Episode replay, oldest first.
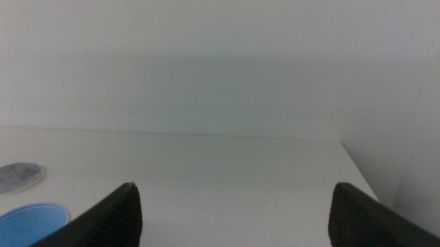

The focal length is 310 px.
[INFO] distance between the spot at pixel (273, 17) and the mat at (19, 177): 513 mm
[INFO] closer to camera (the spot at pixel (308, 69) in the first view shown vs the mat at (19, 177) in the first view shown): the mat at (19, 177) in the first view shown
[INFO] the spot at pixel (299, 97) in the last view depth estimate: 629 mm
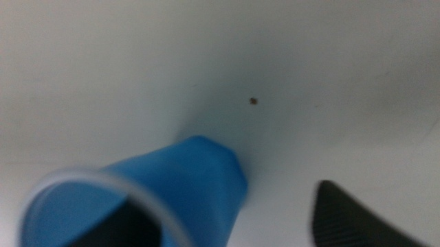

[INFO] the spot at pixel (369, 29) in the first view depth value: 573 mm
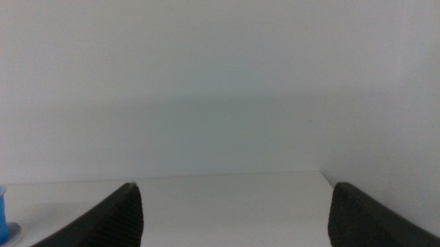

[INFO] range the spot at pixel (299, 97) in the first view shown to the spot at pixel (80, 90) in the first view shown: 455 mm
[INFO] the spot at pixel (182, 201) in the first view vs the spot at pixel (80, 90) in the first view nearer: the spot at pixel (182, 201) in the first view
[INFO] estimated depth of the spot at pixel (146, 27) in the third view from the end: 596 mm
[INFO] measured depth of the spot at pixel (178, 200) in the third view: 584 mm
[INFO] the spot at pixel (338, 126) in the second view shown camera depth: 138 mm
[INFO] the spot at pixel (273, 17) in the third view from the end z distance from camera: 575 mm
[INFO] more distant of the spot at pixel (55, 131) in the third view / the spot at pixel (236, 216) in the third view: the spot at pixel (55, 131) in the third view
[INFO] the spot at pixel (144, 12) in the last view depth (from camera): 588 mm
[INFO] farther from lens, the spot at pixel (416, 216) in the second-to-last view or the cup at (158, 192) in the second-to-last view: the spot at pixel (416, 216) in the second-to-last view
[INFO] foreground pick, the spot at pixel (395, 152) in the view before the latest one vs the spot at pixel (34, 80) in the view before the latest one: the spot at pixel (395, 152) in the view before the latest one
